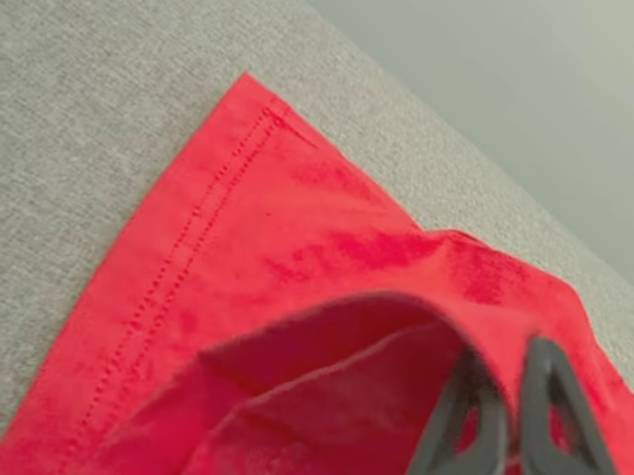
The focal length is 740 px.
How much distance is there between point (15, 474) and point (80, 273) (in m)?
0.051

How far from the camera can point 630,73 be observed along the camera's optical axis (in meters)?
0.604

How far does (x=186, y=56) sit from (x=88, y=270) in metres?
0.096

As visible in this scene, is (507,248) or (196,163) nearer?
(196,163)

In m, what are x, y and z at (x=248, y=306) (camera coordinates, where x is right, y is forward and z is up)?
(-0.017, 0.195, -0.018)

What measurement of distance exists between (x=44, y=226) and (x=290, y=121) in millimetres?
86

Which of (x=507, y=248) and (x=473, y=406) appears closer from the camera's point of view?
(x=473, y=406)

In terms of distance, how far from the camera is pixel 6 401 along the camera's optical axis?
0.155 metres

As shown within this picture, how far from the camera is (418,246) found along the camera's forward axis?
24.7 centimetres

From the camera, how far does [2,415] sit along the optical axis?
154 mm

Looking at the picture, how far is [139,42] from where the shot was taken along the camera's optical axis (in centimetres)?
24.4

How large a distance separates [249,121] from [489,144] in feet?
1.568

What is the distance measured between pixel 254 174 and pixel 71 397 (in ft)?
0.296

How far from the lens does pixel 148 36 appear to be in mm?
249

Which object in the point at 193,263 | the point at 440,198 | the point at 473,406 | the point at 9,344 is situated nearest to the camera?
the point at 473,406

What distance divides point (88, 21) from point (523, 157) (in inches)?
19.93

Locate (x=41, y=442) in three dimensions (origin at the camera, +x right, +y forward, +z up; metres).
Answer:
(-0.052, 0.151, -0.040)

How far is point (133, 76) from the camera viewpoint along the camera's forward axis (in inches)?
9.14

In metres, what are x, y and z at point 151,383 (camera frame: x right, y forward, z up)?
(-0.035, 0.169, -0.032)

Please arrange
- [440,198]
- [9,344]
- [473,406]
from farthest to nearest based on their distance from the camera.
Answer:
[440,198] → [9,344] → [473,406]

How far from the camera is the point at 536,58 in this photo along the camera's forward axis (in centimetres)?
62.1

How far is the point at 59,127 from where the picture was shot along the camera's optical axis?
0.669ft

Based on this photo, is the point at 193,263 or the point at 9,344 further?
the point at 193,263
